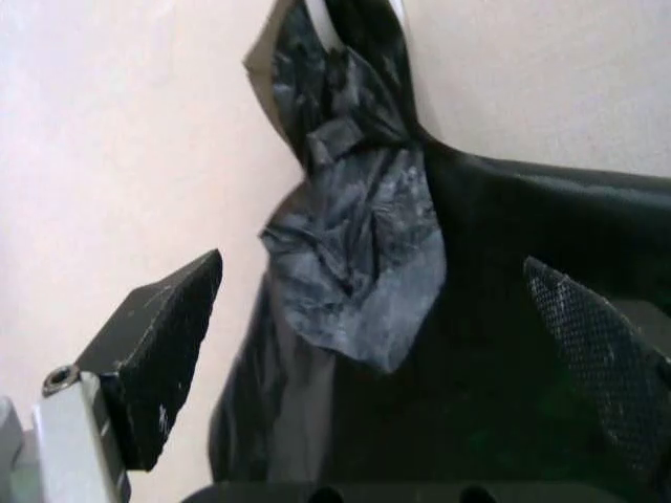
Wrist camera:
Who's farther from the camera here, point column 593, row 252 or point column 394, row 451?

Point column 394, row 451.

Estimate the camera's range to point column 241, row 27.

0.180 meters.

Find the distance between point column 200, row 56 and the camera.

0.192 meters.

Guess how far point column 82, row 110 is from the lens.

0.238 meters.

